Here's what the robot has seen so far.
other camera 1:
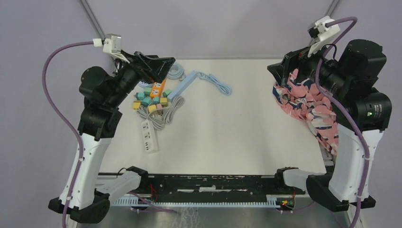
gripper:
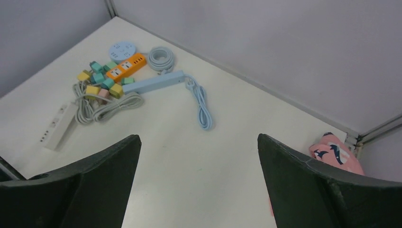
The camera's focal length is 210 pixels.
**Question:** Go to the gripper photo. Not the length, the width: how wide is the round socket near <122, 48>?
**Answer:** 10.9 cm.

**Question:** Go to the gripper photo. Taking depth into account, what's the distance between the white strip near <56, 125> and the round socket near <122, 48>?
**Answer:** 38.3 cm.

